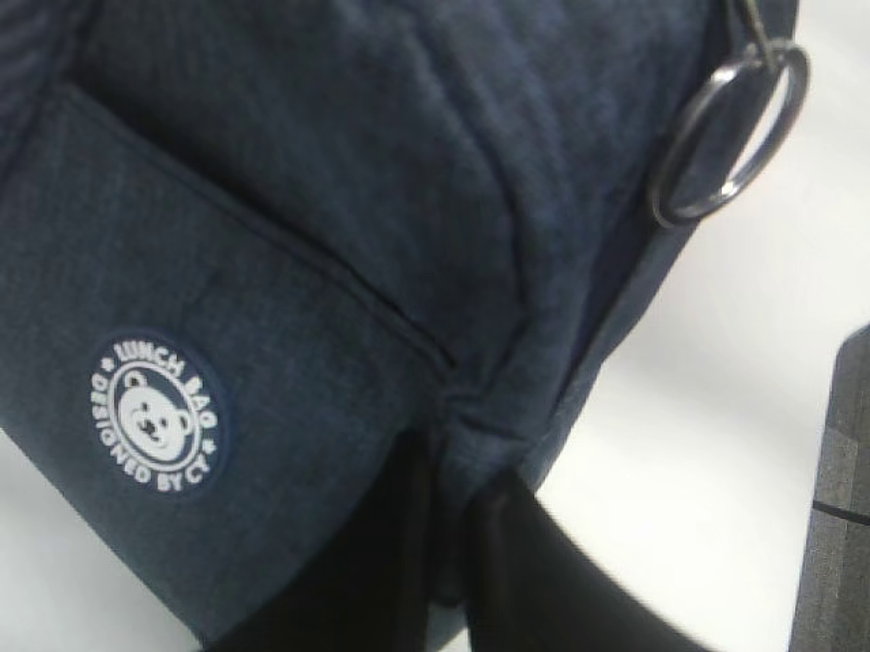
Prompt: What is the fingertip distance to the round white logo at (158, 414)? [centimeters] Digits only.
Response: 6.0

